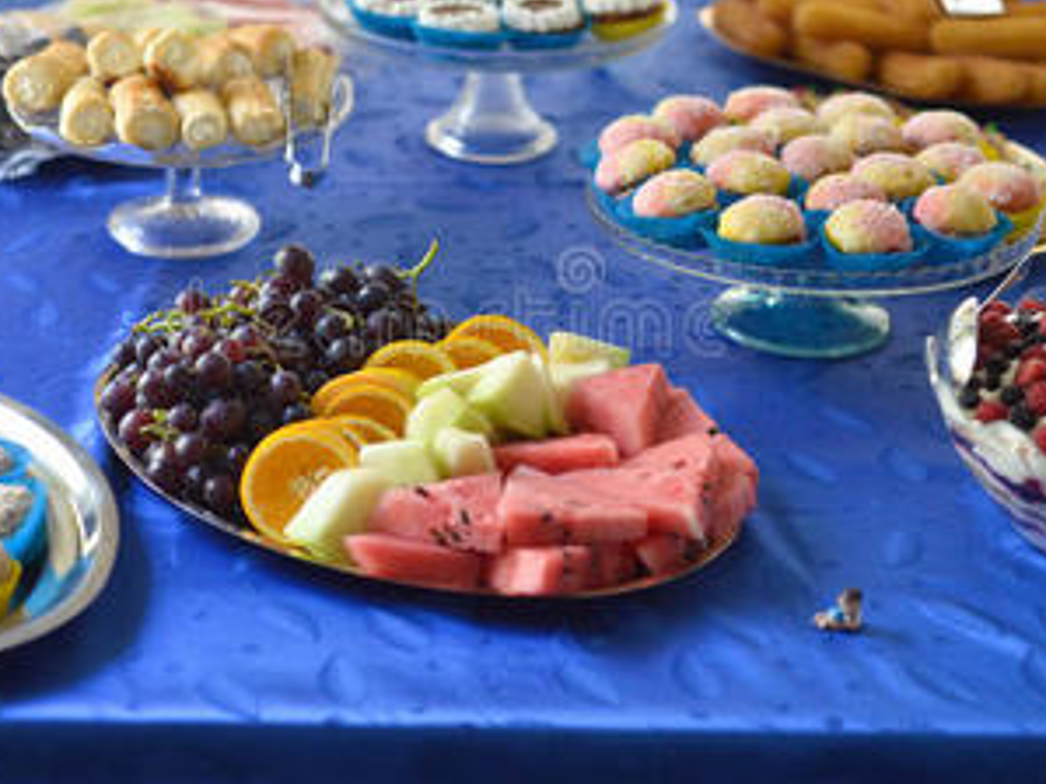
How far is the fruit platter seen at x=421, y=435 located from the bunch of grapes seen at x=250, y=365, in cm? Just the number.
11
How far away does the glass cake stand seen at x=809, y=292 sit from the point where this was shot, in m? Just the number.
1.62
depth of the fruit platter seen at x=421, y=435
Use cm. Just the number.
149
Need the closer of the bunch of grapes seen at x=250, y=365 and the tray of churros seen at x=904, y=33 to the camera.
bunch of grapes
